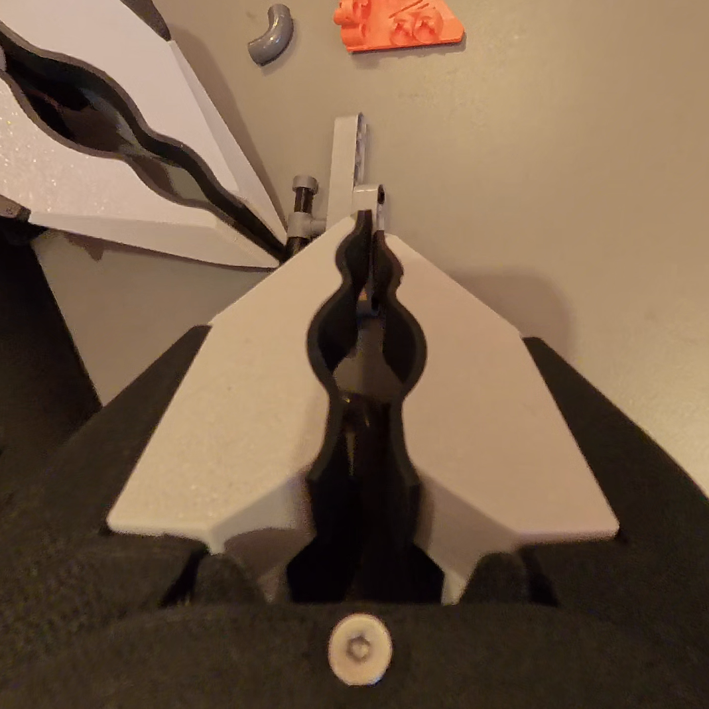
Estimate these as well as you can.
**Question:** Depth reading at the beam located at 349,151?
**Answer:** 0.156 m

**Question:** Measure the straight-line distance from the beam located at 349,151 to the point at 443,233.
**Answer:** 0.039 m

**Question:** I need the actual distance from the point at 247,427 to the point at 694,223, not the on-screen one.
**Answer:** 0.114 m

**Question:** Give me the range from the camera to the point at 247,427.
**Answer:** 0.079 m

